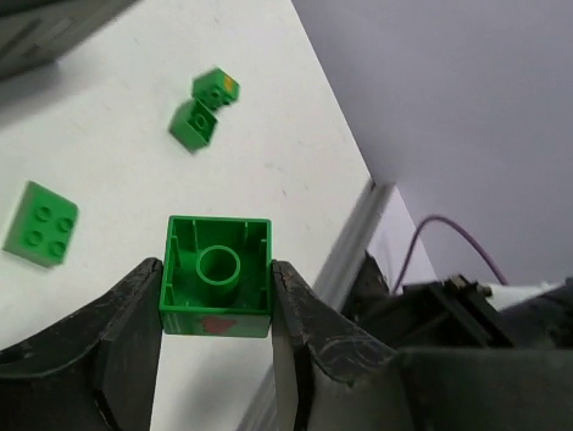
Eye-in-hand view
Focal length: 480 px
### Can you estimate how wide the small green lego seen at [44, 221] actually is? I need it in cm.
3.4 cm

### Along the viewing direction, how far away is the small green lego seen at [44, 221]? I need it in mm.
289 mm

